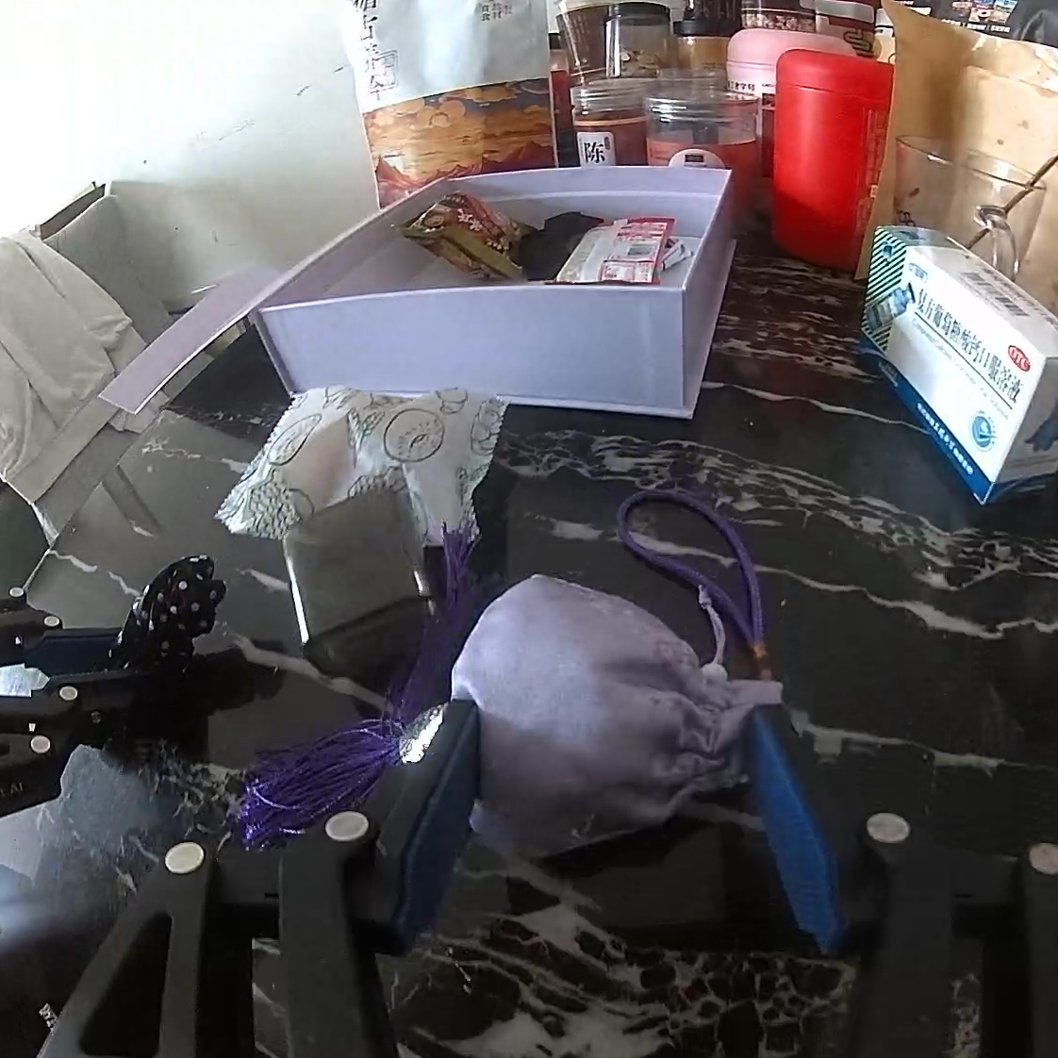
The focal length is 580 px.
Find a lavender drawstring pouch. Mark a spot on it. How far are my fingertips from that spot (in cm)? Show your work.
Where the fingertips would meet: at (617, 719), depth ~ 12.9 cm
Lavender drawstring pouch: at (604, 718), depth ~ 11.1 cm
Ahead = object depth - fingertip depth = 11.1 - 12.9 = -1.8 cm
Right of the fingertips ~ -0.3 cm
Down from the fingertips ~ -0.5 cm
Straight-line distance = sqrt(ahead**2 + right**2 + down**2) = sqrt((-1.8)**2 + (-0.3)**2 + (-0.5)**2) = 1.9 cm
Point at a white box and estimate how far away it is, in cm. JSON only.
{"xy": [997, 377], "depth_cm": 17.3}
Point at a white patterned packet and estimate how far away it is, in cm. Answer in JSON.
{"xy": [337, 446], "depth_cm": 18.0}
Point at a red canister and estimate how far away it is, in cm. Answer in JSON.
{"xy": [830, 101], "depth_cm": 24.9}
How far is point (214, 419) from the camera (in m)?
0.289
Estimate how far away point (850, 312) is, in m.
0.301
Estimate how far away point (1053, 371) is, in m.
0.149
